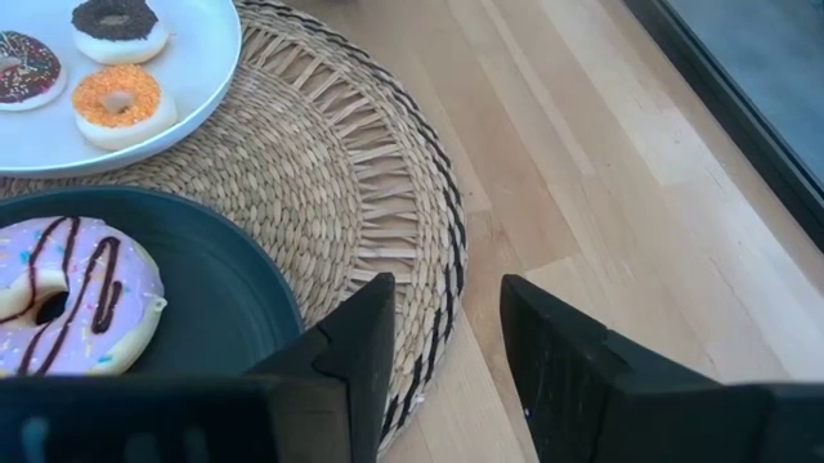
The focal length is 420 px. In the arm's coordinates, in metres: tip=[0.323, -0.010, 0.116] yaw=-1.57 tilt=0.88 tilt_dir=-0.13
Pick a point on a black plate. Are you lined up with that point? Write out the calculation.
Black plate: at (229, 320)
Where the gripper would land if it went straight down: (398, 383)
Offset right in the image ≈ -0.086 m
Offset up in the image ≈ 0.025 m
Image right, in the arm's axes = (cos(yaw), sin(yaw)) = (cos(-1.57), sin(-1.57)) = (0.001, -1.000)
Image up, in the arm's axes = (-sin(yaw), cos(yaw)) = (1.000, 0.001)
Move = offset right × image right + offset up × image up = -0.086 × (0.001, -1.000) + 0.025 × (1.000, 0.001) = (0.025, 0.086) m
New position = tip + move = (0.323, -0.010) + (0.025, 0.086) = (0.348, 0.076) m
Length of the move = √(0.025² + 0.086²) = 0.090 m
Lined up (within 0.02 m)? 0.090 ≥ 0.02, so no
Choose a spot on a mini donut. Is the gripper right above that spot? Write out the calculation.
Mini donut: at (124, 107)
Where the gripper would land if it went straight down: (398, 383)
Offset right in the image ≈ -0.160 m
Offset up in the image ≈ 0.134 m
Image right, in the arm's axes = (cos(yaw), sin(yaw)) = (cos(-1.57), sin(-1.57)) = (0.001, -1.000)
Image up, in the arm's axes = (-sin(yaw), cos(yaw)) = (1.000, 0.001)
Move = offset right × image right + offset up × image up = -0.160 × (0.001, -1.000) + 0.134 × (1.000, 0.001) = (0.134, 0.160) m
New position = tip + move = (0.323, -0.010) + (0.134, 0.160) = (0.457, 0.150) m
Length of the move = √(0.134² + 0.160²) = 0.209 m
Lined up (within 0.02 m)? 0.209 ≥ 0.02, so no
